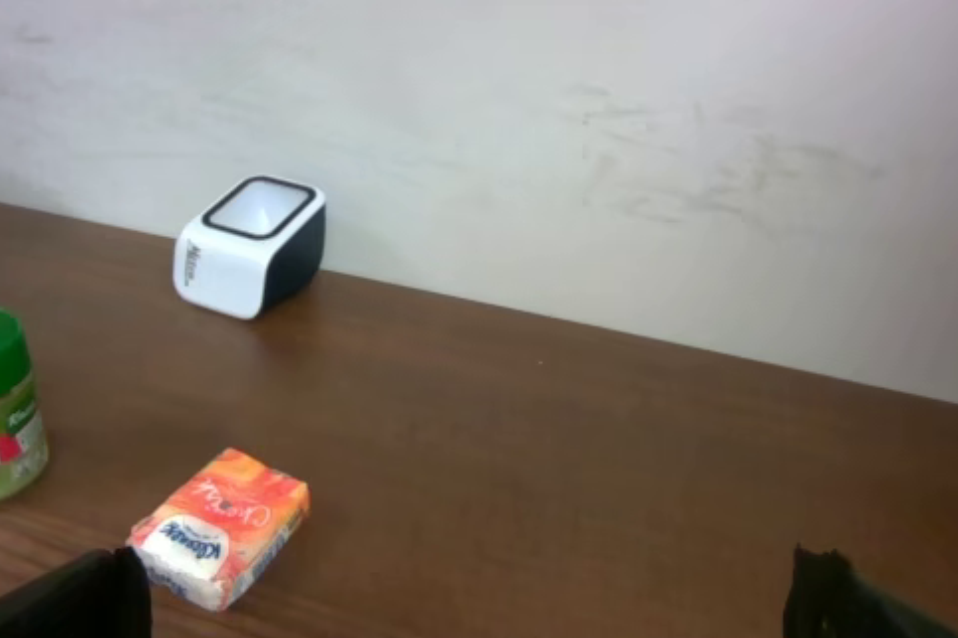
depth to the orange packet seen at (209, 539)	29.2 cm
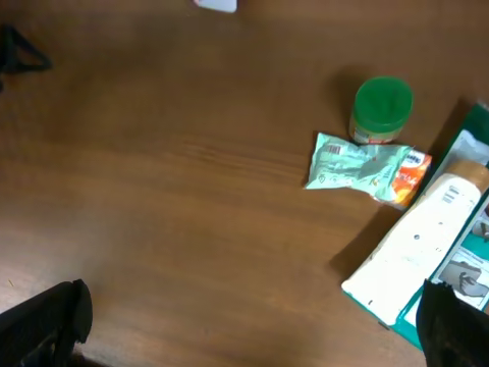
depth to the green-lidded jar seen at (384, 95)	39.3 cm
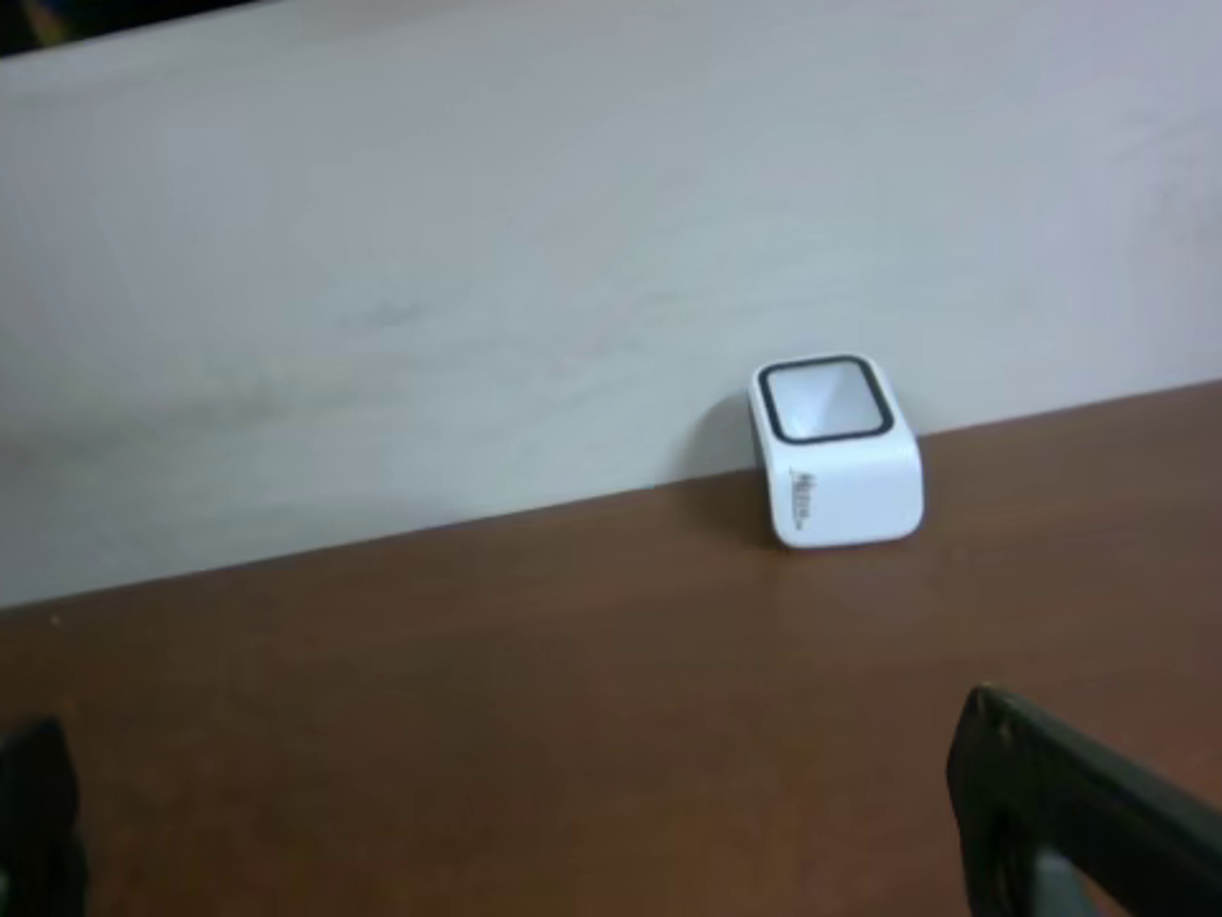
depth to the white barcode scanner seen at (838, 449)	51.0 cm
